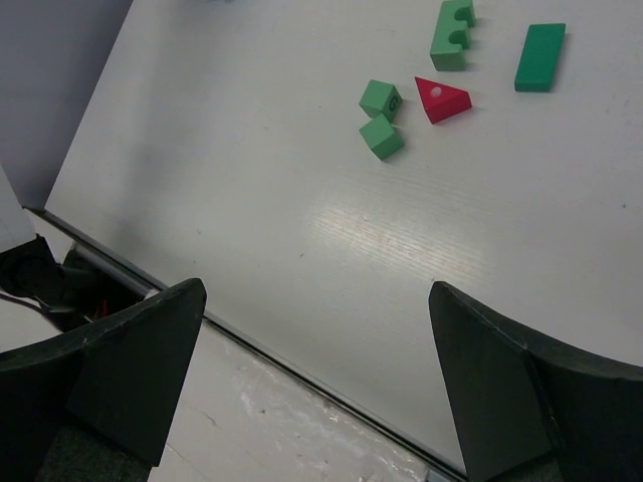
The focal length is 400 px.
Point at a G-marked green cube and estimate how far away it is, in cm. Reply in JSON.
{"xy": [383, 140], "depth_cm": 38.8}
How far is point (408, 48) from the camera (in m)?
0.427
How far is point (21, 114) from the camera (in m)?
0.679
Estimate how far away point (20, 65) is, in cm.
65.8
